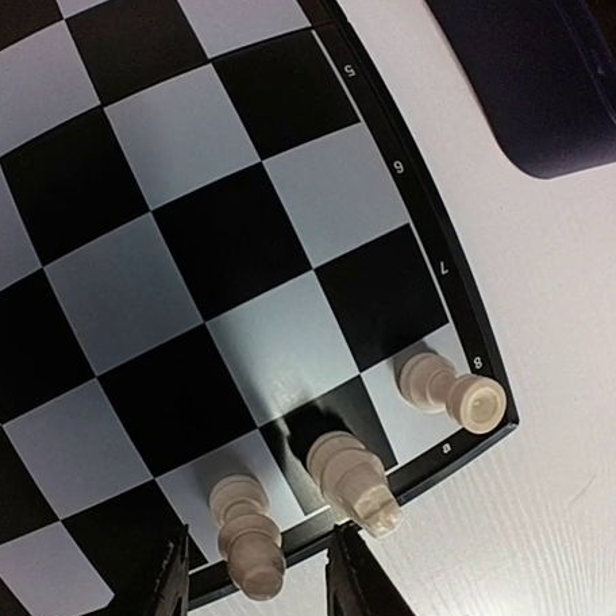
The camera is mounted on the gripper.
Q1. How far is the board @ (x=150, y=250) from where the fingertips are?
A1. 3.0 in

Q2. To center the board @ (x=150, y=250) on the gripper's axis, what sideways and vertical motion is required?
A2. left 1.1 in and up 2.1 in

